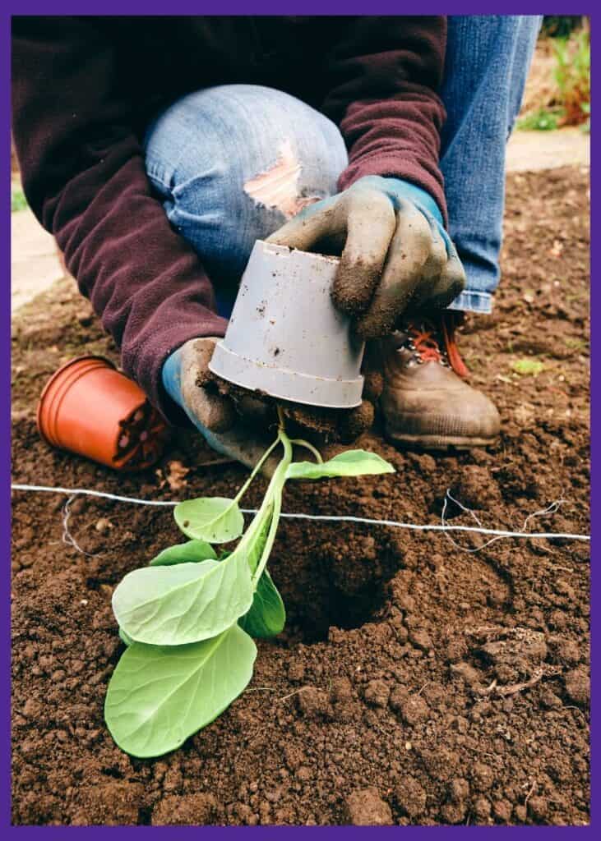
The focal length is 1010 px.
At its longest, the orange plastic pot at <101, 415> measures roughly 116 millimeters.
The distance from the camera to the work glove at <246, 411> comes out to 747 millimeters.
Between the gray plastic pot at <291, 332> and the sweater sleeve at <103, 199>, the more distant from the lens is the sweater sleeve.
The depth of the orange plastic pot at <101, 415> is 868 millimeters.
